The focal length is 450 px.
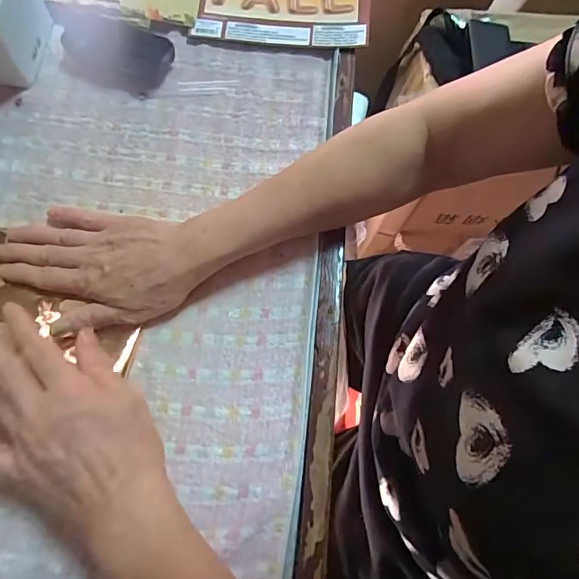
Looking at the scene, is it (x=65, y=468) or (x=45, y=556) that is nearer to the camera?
(x=65, y=468)

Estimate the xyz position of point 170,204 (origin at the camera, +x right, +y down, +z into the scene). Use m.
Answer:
(-0.113, -0.081, 0.426)

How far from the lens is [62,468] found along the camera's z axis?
0.951 feet

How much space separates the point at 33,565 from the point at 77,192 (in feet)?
1.000

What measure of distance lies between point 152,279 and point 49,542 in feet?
0.669

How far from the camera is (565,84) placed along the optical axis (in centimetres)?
26.4

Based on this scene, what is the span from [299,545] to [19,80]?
49.9cm

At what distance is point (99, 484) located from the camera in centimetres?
28.1

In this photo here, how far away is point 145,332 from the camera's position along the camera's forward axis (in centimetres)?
38.9

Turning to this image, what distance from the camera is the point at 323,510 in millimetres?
341

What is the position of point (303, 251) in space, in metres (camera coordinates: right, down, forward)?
(0.012, -0.035, 0.410)

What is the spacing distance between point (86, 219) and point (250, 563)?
1.020 feet

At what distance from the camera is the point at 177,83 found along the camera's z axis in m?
0.459

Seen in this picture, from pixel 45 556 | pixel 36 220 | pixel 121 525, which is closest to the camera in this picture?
pixel 121 525

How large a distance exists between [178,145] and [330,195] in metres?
0.179

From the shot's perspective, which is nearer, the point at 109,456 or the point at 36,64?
the point at 109,456

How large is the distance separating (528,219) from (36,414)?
0.344m

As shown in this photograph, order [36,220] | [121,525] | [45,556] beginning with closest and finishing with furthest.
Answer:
[121,525], [45,556], [36,220]

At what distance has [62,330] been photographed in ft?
1.212

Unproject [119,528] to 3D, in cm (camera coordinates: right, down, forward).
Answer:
(-10.1, 14.1, 27.7)

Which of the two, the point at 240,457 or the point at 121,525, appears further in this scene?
the point at 240,457

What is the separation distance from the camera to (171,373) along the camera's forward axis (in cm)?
38.1

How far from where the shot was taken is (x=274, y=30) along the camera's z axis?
0.478 meters
